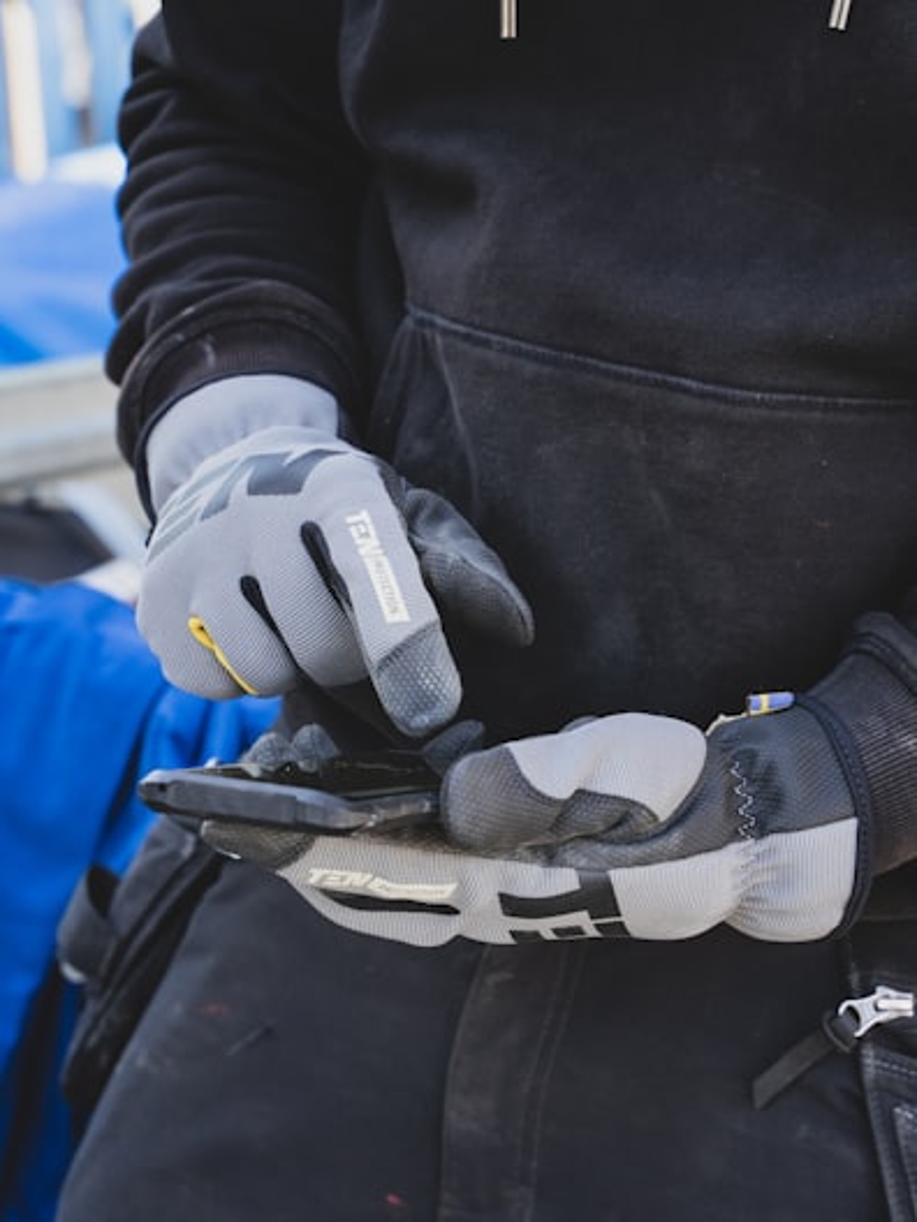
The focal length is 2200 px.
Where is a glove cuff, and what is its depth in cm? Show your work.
Location: (228, 424)
Endpoints: (140, 473), (320, 387)
Span in the image = √((320 − 140)² + (473 − 387)²) = 199 px
True span ≈ 8.0 cm
Depth = focal length × true span ÷ span in the image = 2200 × 8.0 ÷ 199 = 88.4 cm
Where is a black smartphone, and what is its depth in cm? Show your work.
Location: (304, 792)
Endpoints: (140, 794), (438, 790)
Span in the image = √((438 − 140)² + (794 − 790)²) = 298 px
True span ≈ 9.3 cm
Depth = focal length × true span ÷ span in the image = 2200 × 9.3 ÷ 298 = 68.7 cm
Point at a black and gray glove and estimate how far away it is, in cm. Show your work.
Location: (313, 568)
Endpoints: (151, 484), (526, 642)
Span in the image = √((526 − 151)² + (642 − 484)²) = 407 px
True span ≈ 14.3 cm
Depth = focal length × true span ÷ span in the image = 2200 × 14.3 ÷ 407 = 77.3 cm
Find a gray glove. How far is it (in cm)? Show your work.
Location: (600, 841)
Endpoints: (211, 841), (855, 813)
Span in the image = √((855 − 211)² + (841 − 813)²) = 645 px
True span ≈ 21.1 cm
Depth = focal length × true span ÷ span in the image = 2200 × 21.1 ÷ 645 = 72.0 cm
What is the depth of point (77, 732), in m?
1.133
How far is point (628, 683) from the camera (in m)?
0.795
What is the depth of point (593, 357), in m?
0.767
